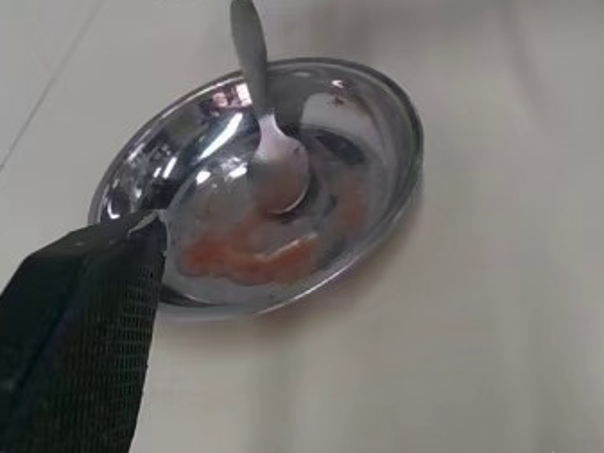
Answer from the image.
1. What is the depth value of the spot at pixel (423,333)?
0.239 meters.
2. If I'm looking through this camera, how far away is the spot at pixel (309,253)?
0.274 meters.
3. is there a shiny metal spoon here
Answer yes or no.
Yes.
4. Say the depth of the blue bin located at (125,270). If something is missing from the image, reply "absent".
absent
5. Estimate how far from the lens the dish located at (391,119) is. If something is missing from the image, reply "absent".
0.287 meters.
